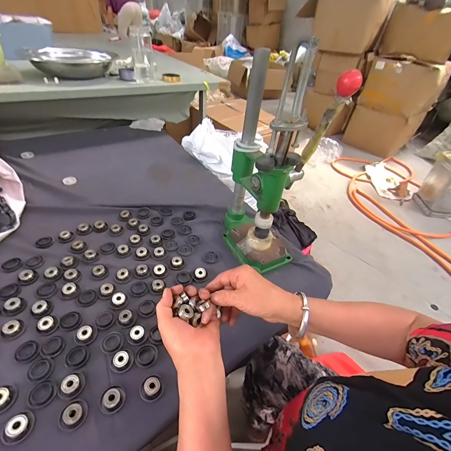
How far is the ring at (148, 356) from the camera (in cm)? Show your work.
Endpoints: (147, 344), (147, 366)
Physical size ≈ 3.5 cm
Apparent size = 366 - 344 = 22 px
Focal length ≈ 250 px
Distance = focal length * physical size / apparent size = 250 * 3.5 / 22 = 39.8 cm
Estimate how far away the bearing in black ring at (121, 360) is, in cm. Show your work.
Endpoints: (110, 360), (132, 360)
Physical size ≈ 3.4 cm
Apparent size = 132 - 110 = 22 px
Distance = focal length * physical size / apparent size = 250 * 3.4 / 22 = 38.6 cm
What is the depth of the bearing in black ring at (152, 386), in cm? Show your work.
Endpoints: (151, 375), (151, 401)
Physical size ≈ 3.7 cm
Apparent size = 401 - 375 = 26 px
Distance = focal length * physical size / apparent size = 250 * 3.7 / 26 = 35.6 cm
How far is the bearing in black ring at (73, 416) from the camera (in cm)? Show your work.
Endpoints: (86, 403), (61, 427)
Physical size ≈ 4.6 cm
Apparent size = sqrt((86 - 61)^2 + (427 - 403)^2) = 35 px
Distance = focal length * physical size / apparent size = 250 * 4.6 / 35 = 32.9 cm
